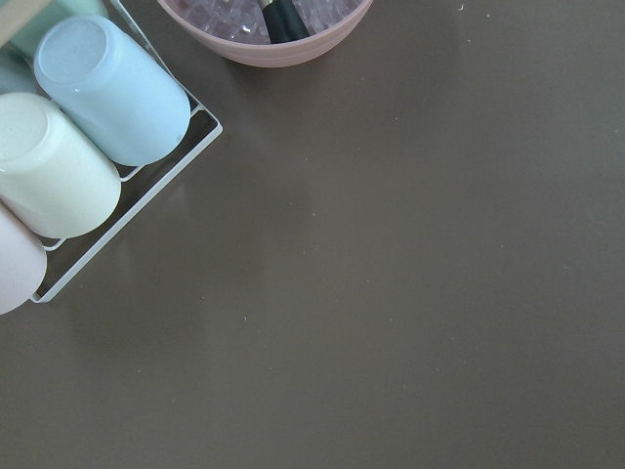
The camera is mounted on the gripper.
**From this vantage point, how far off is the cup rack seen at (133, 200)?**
0.411 metres

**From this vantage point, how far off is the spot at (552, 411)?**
0.386 metres

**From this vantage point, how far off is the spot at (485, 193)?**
0.409 metres

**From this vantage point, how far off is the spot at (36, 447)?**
0.388 metres

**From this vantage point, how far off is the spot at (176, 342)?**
0.398 metres

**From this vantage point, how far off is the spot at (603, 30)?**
0.426 metres

